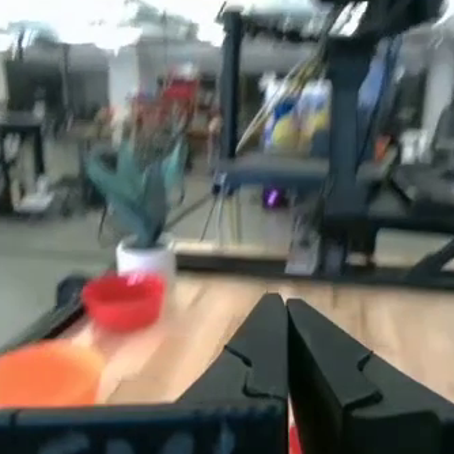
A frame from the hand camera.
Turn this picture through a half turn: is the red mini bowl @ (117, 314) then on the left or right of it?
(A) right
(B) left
A
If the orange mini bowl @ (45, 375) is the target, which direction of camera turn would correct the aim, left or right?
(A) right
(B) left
B
